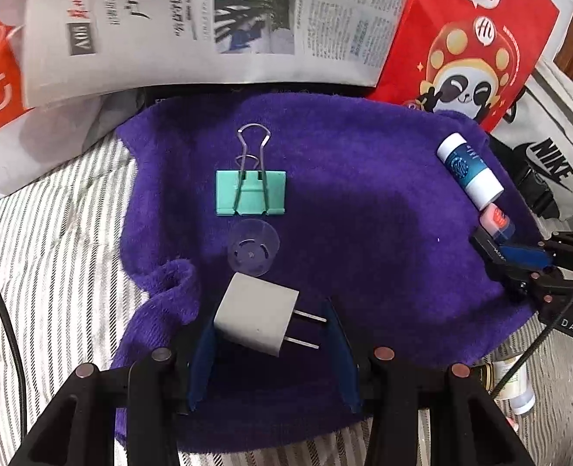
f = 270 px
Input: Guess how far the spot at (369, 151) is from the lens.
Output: The spot at (369, 151) sits about 8.6 inches away.
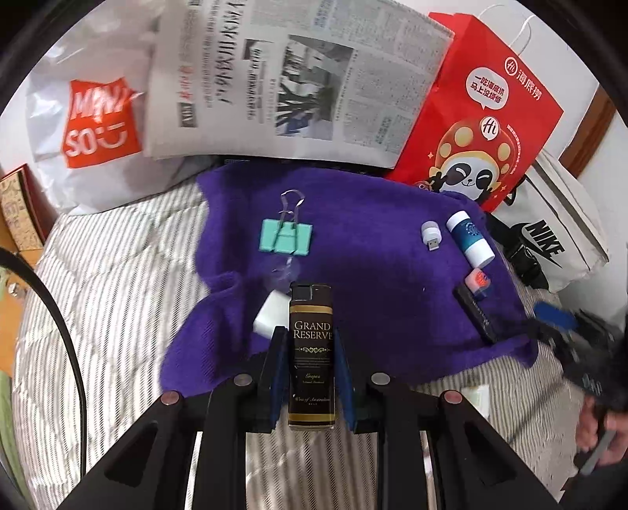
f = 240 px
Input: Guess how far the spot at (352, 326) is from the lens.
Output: The spot at (352, 326) sits about 7.3 inches away.
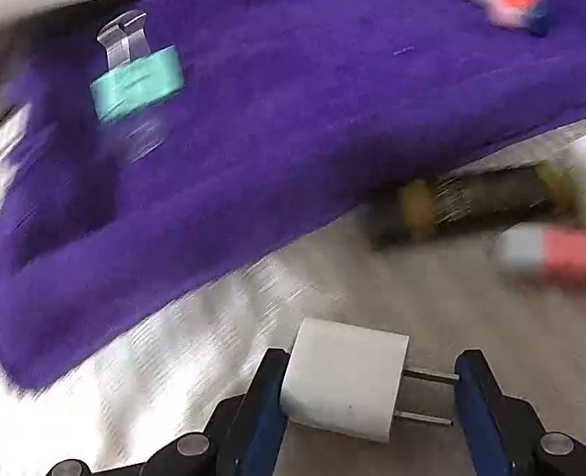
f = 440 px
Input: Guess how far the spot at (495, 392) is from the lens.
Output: The spot at (495, 392) sits about 3.3 inches away.
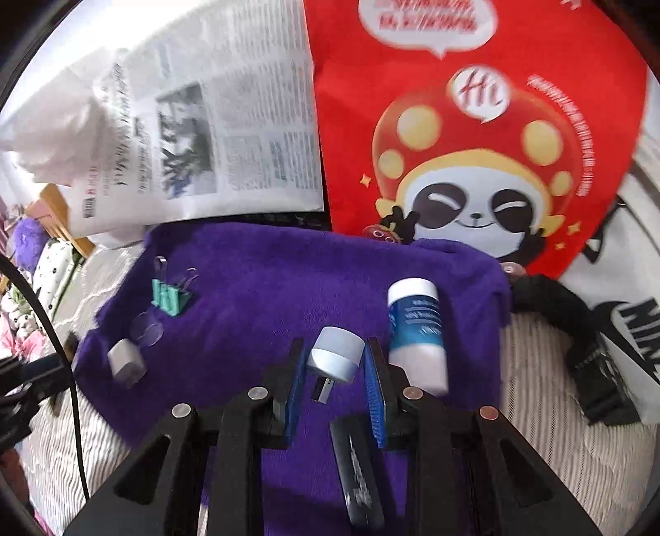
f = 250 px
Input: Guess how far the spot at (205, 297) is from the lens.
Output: The spot at (205, 297) sits about 8.3 inches away.
